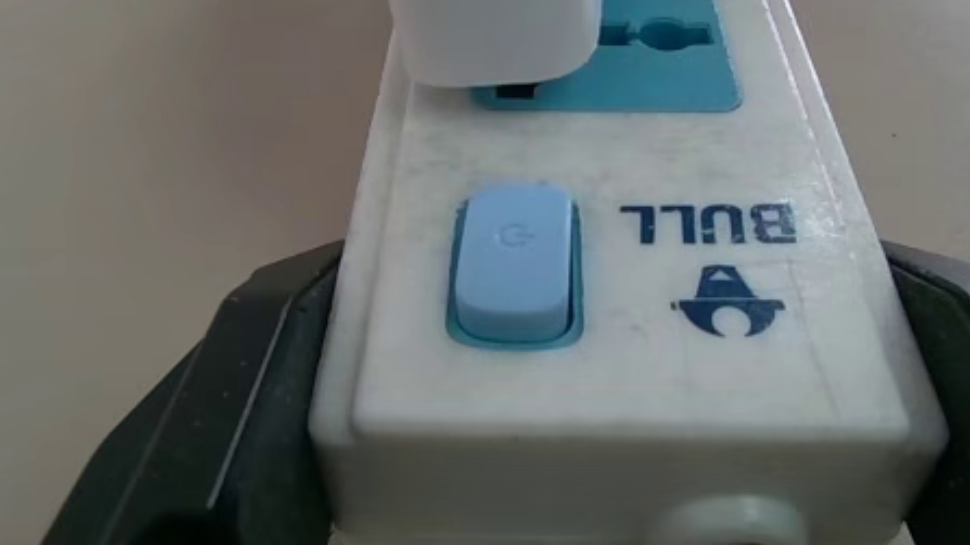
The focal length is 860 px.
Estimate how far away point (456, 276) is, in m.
0.080
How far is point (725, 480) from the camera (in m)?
0.076
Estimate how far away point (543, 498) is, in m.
0.079
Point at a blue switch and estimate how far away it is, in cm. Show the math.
Location: (511, 287)
Endpoints: (457, 262), (572, 265)
Apparent size = sqrt((572 - 457)**2 + (265 - 262)**2) = 115 px
True size ~ 1.1 cm
Depth = focal length * true size / apparent size = 860 * 1.1 / 115 = 8.2 cm
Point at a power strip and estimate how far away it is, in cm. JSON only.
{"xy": [738, 400], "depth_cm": 7.5}
